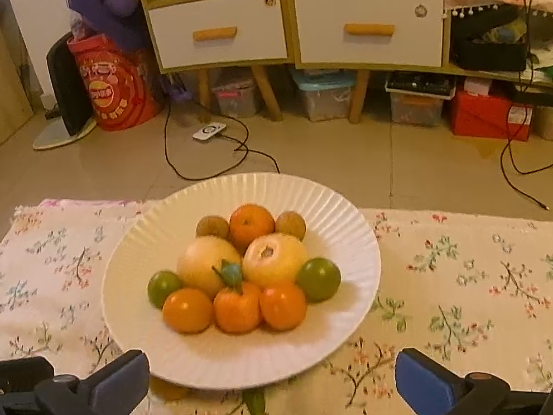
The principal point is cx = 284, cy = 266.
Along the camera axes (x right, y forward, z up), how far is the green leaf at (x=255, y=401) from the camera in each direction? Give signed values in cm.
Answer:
-1.2, 26.8, -9.6
